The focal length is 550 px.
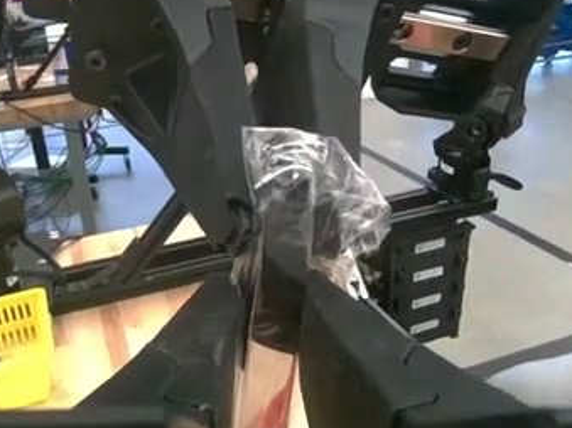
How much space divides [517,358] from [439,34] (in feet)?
5.969

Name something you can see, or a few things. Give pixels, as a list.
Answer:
- small clear crinkly packet [306, 209]

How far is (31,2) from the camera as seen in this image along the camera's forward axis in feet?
0.441

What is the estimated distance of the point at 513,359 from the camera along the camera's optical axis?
178.5 cm

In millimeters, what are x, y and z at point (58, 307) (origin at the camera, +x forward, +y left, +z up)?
(573, 249, -102)

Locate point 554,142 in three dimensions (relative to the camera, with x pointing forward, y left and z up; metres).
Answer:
(3.601, -1.655, 0.449)

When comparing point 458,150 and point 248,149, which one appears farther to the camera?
point 458,150

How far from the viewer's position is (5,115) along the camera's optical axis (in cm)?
156.0

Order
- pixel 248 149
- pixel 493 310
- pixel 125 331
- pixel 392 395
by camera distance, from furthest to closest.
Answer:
1. pixel 493 310
2. pixel 125 331
3. pixel 248 149
4. pixel 392 395

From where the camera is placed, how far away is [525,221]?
2644 mm

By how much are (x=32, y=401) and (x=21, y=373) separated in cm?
3.5

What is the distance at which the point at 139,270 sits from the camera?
60.9 centimetres

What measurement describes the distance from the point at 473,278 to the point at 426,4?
2.172 meters

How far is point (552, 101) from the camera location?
4473 mm

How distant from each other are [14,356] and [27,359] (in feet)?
0.296

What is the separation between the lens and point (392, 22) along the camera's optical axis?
14.4 centimetres

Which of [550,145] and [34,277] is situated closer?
[34,277]

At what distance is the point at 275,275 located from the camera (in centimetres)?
9.5
